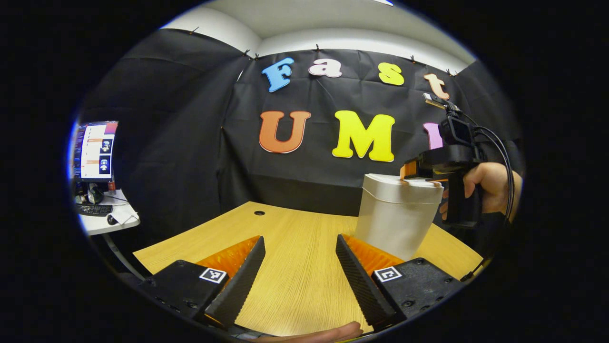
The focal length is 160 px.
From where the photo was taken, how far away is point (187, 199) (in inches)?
25.31

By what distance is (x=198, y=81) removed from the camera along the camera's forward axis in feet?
1.799

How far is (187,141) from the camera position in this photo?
0.610 meters

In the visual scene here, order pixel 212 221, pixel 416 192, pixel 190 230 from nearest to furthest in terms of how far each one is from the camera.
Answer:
pixel 416 192, pixel 190 230, pixel 212 221

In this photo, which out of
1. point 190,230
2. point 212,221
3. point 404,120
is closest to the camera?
point 190,230

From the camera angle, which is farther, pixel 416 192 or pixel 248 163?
pixel 248 163

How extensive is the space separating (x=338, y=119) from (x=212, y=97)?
0.757 meters

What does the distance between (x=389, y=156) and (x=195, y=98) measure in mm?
1119

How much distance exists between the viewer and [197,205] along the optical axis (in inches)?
27.62

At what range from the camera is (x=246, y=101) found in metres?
0.793

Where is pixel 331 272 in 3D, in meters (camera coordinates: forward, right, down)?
(0.302, 0.071, 0.274)

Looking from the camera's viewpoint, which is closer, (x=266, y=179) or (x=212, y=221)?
(x=212, y=221)

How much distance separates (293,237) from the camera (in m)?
0.479

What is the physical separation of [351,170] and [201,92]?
0.977m

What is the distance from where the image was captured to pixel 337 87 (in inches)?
28.94

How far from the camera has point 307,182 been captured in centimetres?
75.4

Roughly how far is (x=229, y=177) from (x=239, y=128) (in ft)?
1.089

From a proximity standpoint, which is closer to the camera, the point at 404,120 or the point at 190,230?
the point at 190,230

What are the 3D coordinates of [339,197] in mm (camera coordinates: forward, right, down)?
(732, 182, 122)

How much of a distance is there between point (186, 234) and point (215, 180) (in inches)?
20.10

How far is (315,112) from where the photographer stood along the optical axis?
76.9 centimetres

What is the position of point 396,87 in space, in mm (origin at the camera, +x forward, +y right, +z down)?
(649, 577, -616)

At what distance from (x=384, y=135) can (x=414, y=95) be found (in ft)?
1.356
